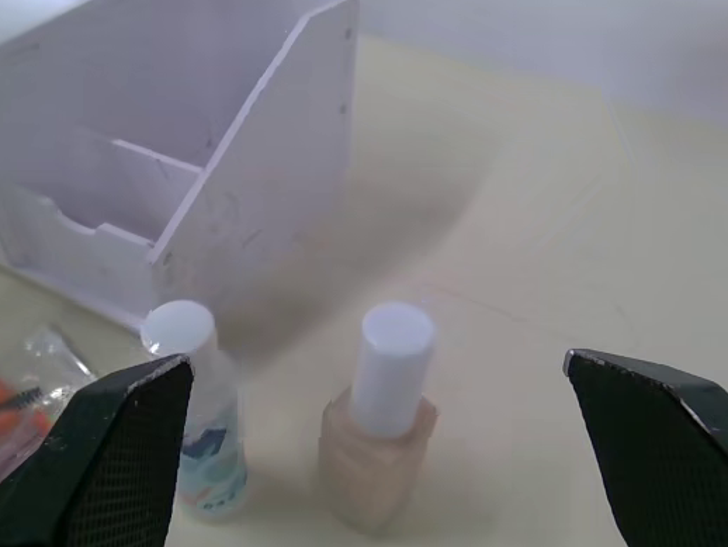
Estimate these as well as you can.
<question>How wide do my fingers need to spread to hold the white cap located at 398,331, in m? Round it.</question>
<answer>0.02 m, roughly.</answer>
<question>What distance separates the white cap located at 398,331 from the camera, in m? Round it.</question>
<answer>Around 0.17 m.</answer>
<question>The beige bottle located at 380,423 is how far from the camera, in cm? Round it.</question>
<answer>19 cm from the camera.</answer>
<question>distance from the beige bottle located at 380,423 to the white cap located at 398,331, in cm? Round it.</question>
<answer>The distance is about 4 cm.</answer>
